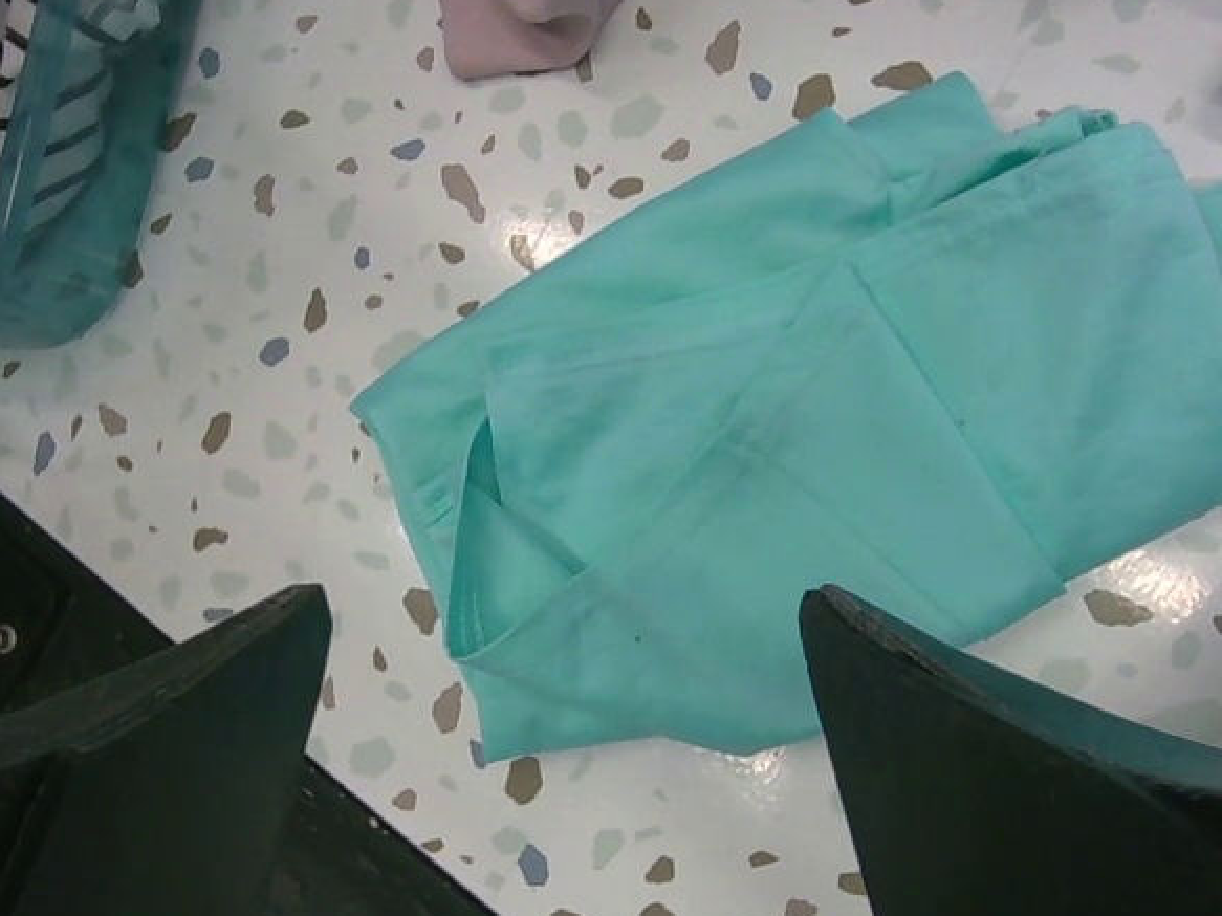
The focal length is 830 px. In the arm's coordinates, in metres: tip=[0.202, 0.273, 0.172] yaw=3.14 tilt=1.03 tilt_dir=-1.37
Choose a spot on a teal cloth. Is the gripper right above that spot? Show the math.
Teal cloth: pixel (898, 361)
Going straight down, the gripper lands at: (689, 606)
Gap right in the picture: about 0.068 m
Gap up in the picture: about 0.076 m
Picture right, in the arm's axes = (cos(yaw), sin(yaw)) = (cos(3.14), sin(3.14)) = (-1.000, 0.002)
Picture up, in the arm's axes = (-sin(yaw), cos(yaw)) = (-0.002, -1.000)
Move = gap right * picture right + gap up * picture up = 0.068 * (-1.000, 0.002) + 0.076 * (-0.002, -1.000) = (-0.068, -0.076) m
Target = tip + move = (0.202, 0.273) + (-0.068, -0.076) = (0.134, 0.197) m
Length of the move = sqrt((-0.068)^2 + (-0.076)^2) = 0.102 m
Lined up (within 0.02 m)? 0.102 >= 0.02, so no
